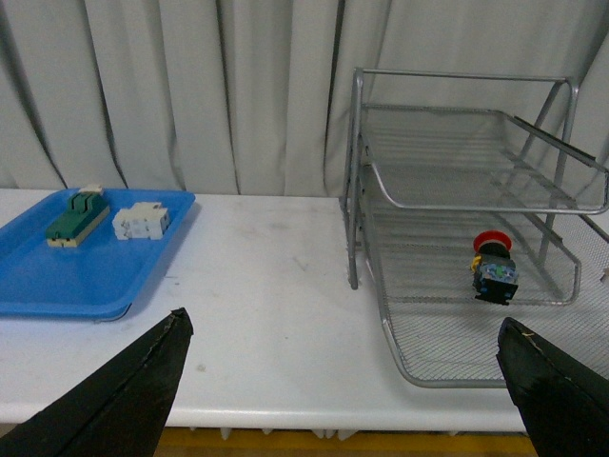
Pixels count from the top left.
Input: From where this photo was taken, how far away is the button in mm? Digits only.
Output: 365
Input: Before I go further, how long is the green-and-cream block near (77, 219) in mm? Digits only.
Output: 118
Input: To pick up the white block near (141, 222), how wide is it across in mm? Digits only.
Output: 85
